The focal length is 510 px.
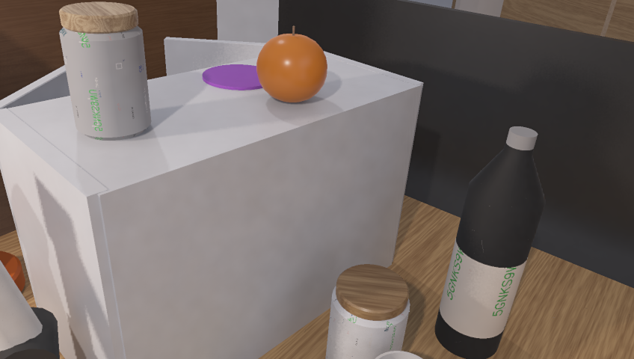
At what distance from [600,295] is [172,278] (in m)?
0.68

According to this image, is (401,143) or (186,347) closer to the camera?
(186,347)

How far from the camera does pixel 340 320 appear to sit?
0.57 meters

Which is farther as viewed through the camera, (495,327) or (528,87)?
(528,87)

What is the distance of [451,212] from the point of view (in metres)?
1.11

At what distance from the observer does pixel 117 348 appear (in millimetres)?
482

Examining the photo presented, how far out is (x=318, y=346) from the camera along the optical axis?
686mm

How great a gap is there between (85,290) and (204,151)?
6.77 inches

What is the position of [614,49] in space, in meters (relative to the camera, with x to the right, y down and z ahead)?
(0.474, -0.207, 0.820)

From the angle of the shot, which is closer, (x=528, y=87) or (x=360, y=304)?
(x=360, y=304)

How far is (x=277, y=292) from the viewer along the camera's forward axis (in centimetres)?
63.6

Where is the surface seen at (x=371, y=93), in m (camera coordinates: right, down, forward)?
(0.070, -0.109, 0.655)

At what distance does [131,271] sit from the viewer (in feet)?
1.49

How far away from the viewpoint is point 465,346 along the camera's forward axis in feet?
2.21

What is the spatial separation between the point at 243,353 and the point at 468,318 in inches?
11.27

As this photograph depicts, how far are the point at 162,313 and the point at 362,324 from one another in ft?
0.68

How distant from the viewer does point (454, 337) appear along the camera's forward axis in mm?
678

